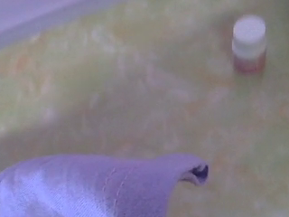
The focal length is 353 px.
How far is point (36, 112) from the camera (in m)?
0.373
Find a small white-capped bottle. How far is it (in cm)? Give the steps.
Location: (249, 43)
Edges: (231, 43), (265, 43)
Apparent span = 265 − 231 = 34 px
Physical span ≈ 2.7 cm
Distance = focal length × physical span ÷ apparent span = 353 × 2.7 ÷ 34 = 28.0 cm
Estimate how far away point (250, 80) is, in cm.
32.0
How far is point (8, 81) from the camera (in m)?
0.400
